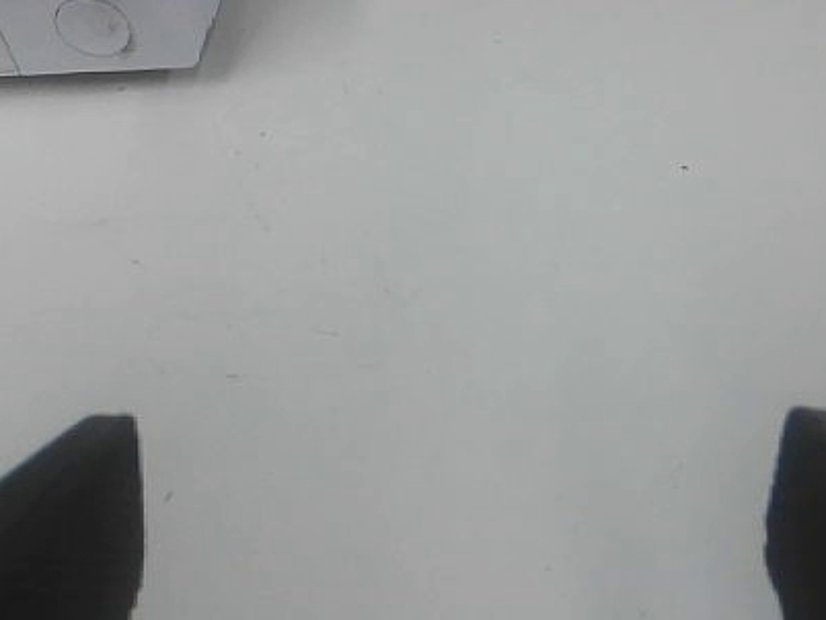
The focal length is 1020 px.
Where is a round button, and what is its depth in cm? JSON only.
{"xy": [93, 27], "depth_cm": 50.5}
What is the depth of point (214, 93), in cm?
53.8
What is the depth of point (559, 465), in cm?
38.9
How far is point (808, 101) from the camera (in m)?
0.517
